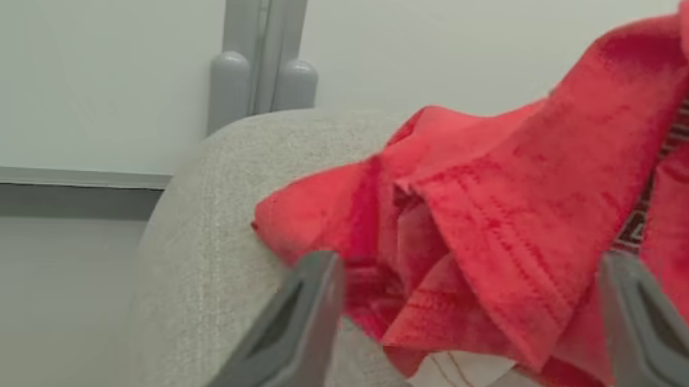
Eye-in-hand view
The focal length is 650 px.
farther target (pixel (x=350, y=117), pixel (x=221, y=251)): Pixel (x=350, y=117)
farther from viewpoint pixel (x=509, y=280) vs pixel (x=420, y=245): Pixel (x=420, y=245)
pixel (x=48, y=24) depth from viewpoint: 65.3 cm
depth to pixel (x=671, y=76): 14.8 cm
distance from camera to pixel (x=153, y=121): 73.1 cm
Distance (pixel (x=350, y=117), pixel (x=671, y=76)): 27.3 cm
